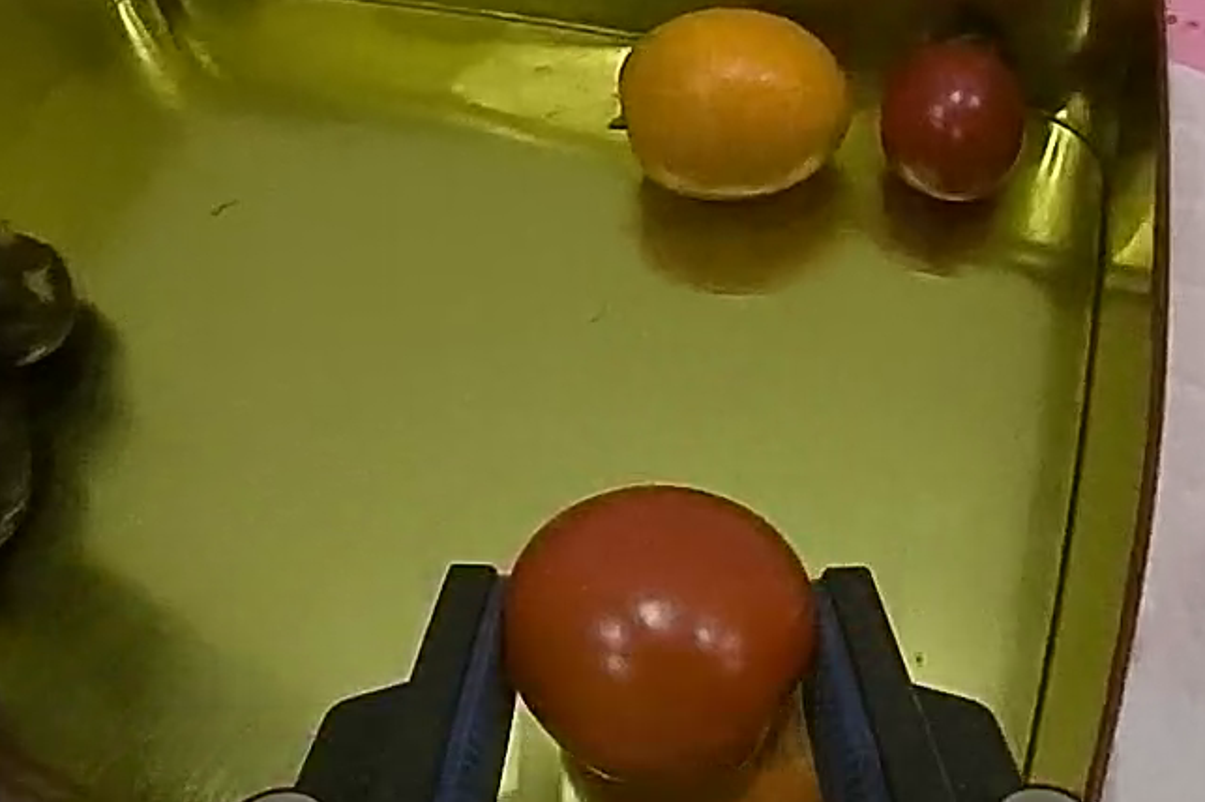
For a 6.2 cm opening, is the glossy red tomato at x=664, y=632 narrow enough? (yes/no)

Yes.

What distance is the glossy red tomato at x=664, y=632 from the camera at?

~10 cm.

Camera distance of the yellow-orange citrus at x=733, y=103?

~19 cm.

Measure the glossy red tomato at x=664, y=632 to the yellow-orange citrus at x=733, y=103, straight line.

~11 cm.

